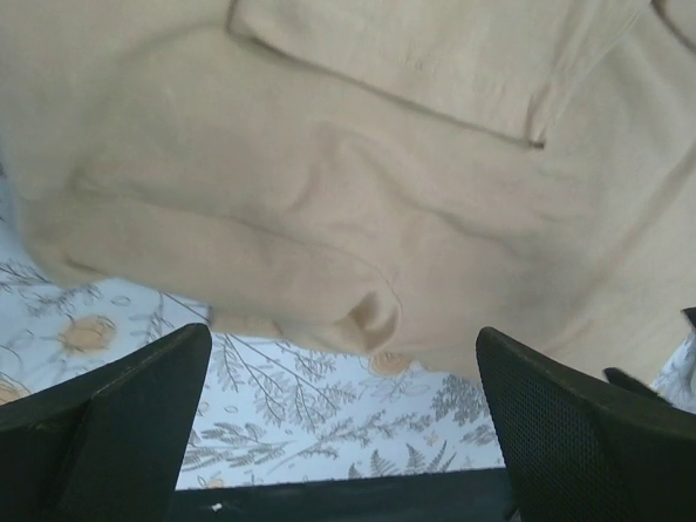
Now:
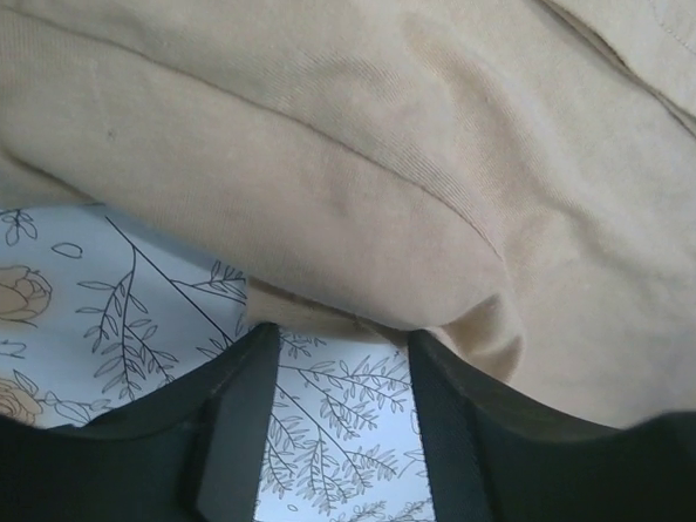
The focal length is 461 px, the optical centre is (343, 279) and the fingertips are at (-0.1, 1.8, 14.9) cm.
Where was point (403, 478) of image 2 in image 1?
[362, 399]
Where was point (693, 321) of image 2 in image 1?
[551, 258]
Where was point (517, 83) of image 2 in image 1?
[385, 145]
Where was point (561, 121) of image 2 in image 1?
[420, 159]
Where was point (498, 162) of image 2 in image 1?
[381, 195]
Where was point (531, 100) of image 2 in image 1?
[397, 151]
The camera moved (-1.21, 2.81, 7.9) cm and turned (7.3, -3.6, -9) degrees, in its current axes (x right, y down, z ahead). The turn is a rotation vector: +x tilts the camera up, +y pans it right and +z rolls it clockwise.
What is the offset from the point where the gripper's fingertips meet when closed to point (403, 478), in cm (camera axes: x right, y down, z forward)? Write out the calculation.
Same point in image 1: (362, 399)
Lens distortion: small
Corrected for the turn = (362, 399) rotated by (-7.3, 3.6, 9) degrees = (368, 468)
Shift in x = 368 - 403 = -35 px
Pixels from centre = 368 - 343 = 25 px
Depth = (focal length * move right - pixels from centre * move ahead) / shift = (461 * (-1.21) - 25 * 7.9) / (-35) = (-557.81 - 197.5) / (-35) = -755.31 / (-35) = 21.6 cm
Right of the camera = (x - centre x) * depth / focal length = (403 - 343) * 21.6 / 461 = 2.8 cm
Down from the camera = (y - centre y) * depth / focal length = (478 - 279) * 21.6 / 461 = 9.3 cm
Offset = (right, down, depth) - fingertips = (2.8, 9.3, 21.6) - (-0.1, 1.8, 14.9) = (2.9, 7.5, 6.7) cm
Between the fingers? no
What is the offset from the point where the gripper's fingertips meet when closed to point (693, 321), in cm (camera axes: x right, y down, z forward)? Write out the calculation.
Same point in image 1: (551, 258)
Lens distortion: small
Corrected for the turn = (551, 258) rotated by (-7.3, 3.6, 9) degrees = (585, 353)
Shift in x = 585 - 693 = -108 px
Pixels from centre = 585 - 343 = 242 px
Depth = (focal length * move right - pixels from centre * move ahead) / shift = (461 * (-1.21) - 242 * 7.9) / (-108) = (-557.81 - 1911.8) / (-108) = -2469.61 / (-108) = 22.9 cm
Right of the camera ≈ 17.6 cm
Down from the camera ≈ 2.1 cm
Offset = (right, down, depth) - fingertips = (17.6, 2.1, 22.9) - (-0.1, 1.8, 14.9) = (17.7, 0.3, 8.0) cm
Between the fingers? no
